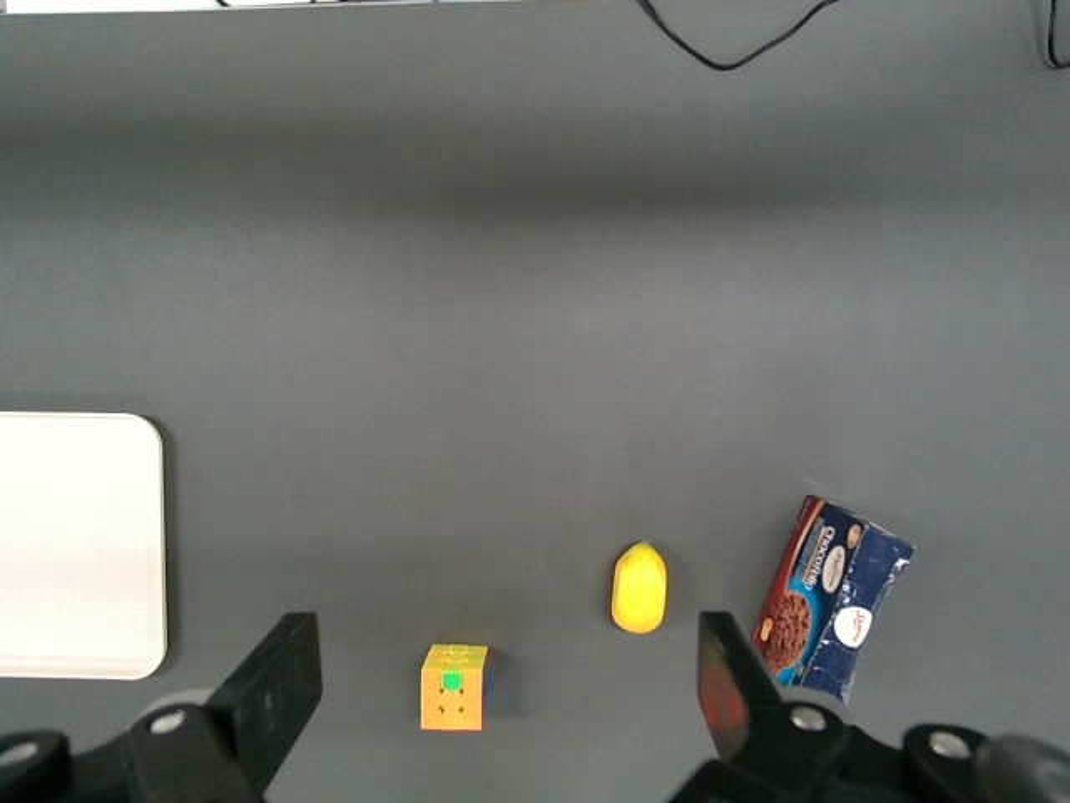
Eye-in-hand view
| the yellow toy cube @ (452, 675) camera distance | 22 inches |
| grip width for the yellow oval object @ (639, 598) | 2 inches |
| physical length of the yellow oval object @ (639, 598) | 3 inches |
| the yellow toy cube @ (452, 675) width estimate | 2 inches |
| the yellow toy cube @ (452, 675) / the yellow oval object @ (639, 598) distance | 7 inches |
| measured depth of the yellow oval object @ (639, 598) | 22 inches |
